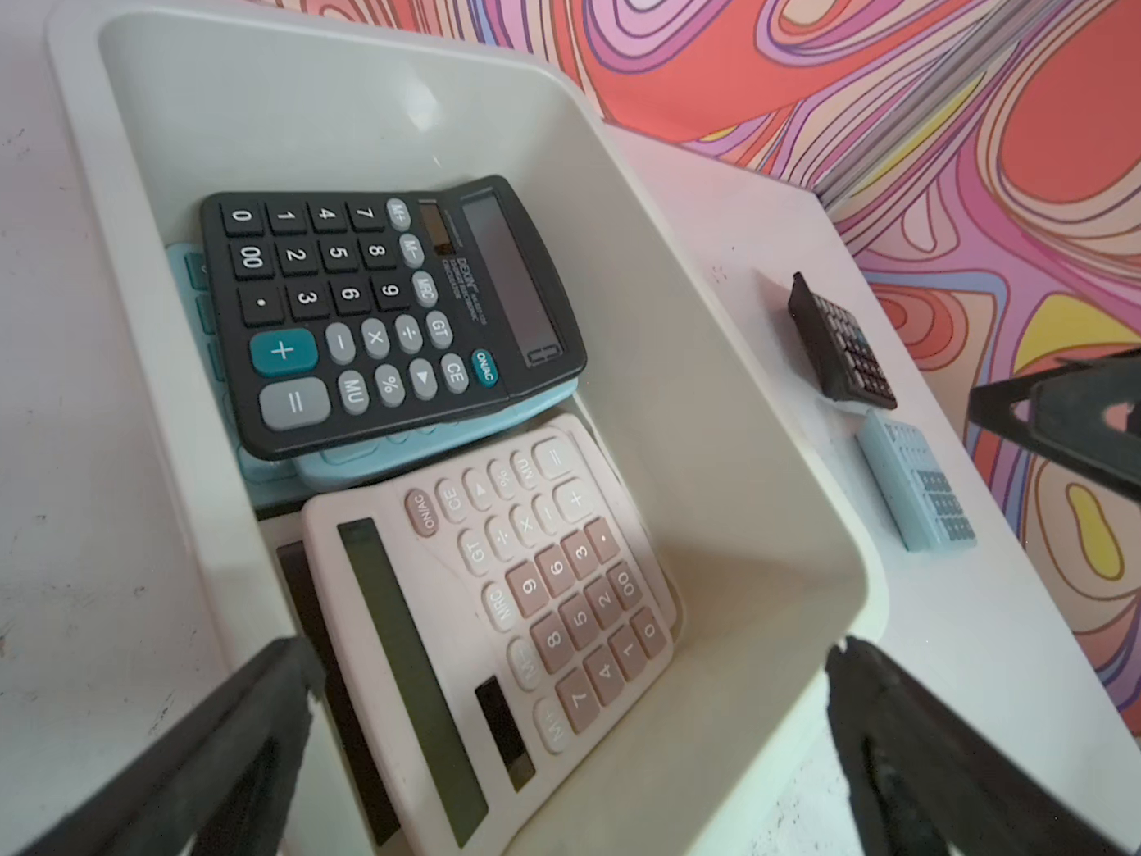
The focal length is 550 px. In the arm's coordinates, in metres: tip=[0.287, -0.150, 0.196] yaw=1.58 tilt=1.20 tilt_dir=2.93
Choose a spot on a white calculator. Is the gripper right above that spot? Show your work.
White calculator: at (494, 596)
Spot straight below the gripper: (405, 735)
Gap right in the picture ~ 0.030 m
Gap up in the picture ~ 0.046 m
Picture right, in the arm's axes = (cos(yaw), sin(yaw)) = (cos(1.58), sin(1.58)) = (-0.009, 1.000)
Picture up, in the arm's axes = (-sin(yaw), cos(yaw)) = (-1.000, -0.009)
Move = gap right * picture right + gap up * picture up = 0.030 * (-0.009, 1.000) + 0.046 * (-1.000, -0.009) = (-0.046, 0.030) m
Target = tip + move = (0.287, -0.150) + (-0.046, 0.030) = (0.241, -0.120) m
Length of the move = sqrt((-0.046)**2 + 0.030**2) = 0.055 m
Lined up (within 0.02 m)? 0.055 >= 0.02, so no
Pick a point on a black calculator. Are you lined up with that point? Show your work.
Black calculator: at (391, 302)
Spot straight below the gripper: (405, 735)
Gap right in the picture ~ -0.034 m
Gap up in the picture ~ 0.150 m
Picture right, in the arm's axes = (cos(yaw), sin(yaw)) = (cos(1.58), sin(1.58)) = (-0.009, 1.000)
Picture up, in the arm's axes = (-sin(yaw), cos(yaw)) = (-1.000, -0.009)
Move = gap right * picture right + gap up * picture up = -0.034 * (-0.009, 1.000) + 0.150 * (-1.000, -0.009) = (-0.150, -0.035) m
Target = tip + move = (0.287, -0.150) + (-0.150, -0.035) = (0.137, -0.185) m
Length of the move = sqrt((-0.150)**2 + (-0.035)**2) = 0.154 m
Lined up (within 0.02 m)? 0.154 >= 0.02, so no
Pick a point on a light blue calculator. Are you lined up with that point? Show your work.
Light blue calculator: at (281, 483)
Spot straight below the gripper: (405, 735)
Gap right in the picture ~ -0.054 m
Gap up in the picture ~ 0.077 m
Picture right, in the arm's axes = (cos(yaw), sin(yaw)) = (cos(1.58), sin(1.58)) = (-0.009, 1.000)
Picture up, in the arm's axes = (-sin(yaw), cos(yaw)) = (-1.000, -0.009)
Move = gap right * picture right + gap up * picture up = -0.054 * (-0.009, 1.000) + 0.077 * (-1.000, -0.009) = (-0.077, -0.055) m
Target = tip + move = (0.287, -0.150) + (-0.077, -0.055) = (0.210, -0.205) m
Length of the move = sqrt((-0.077)**2 + (-0.055)**2) = 0.095 m
Lined up (within 0.02 m)? 0.095 >= 0.02, so no
